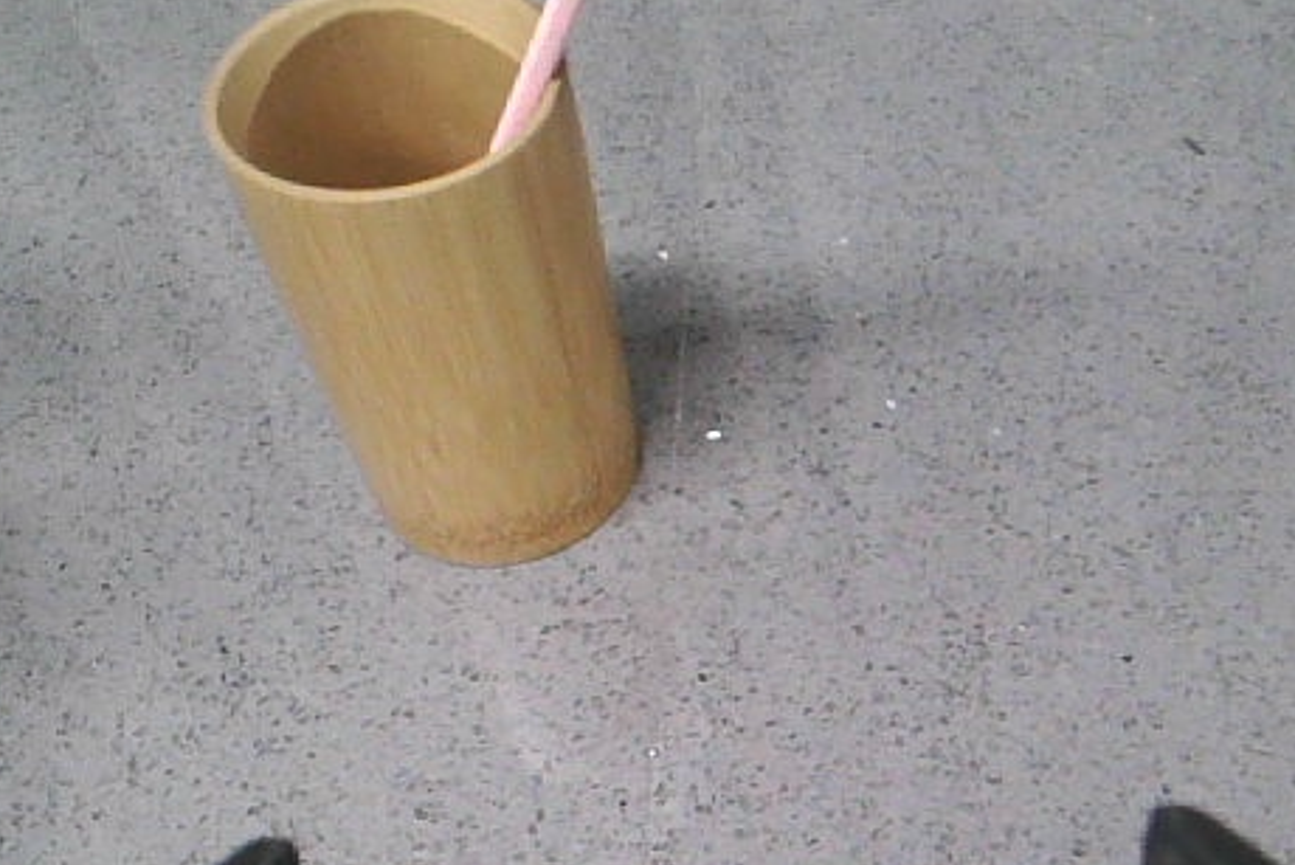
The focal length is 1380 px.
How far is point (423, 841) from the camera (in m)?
0.337
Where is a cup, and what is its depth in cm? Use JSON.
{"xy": [434, 269], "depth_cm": 29.5}
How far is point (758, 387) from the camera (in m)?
0.417
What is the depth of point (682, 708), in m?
0.353
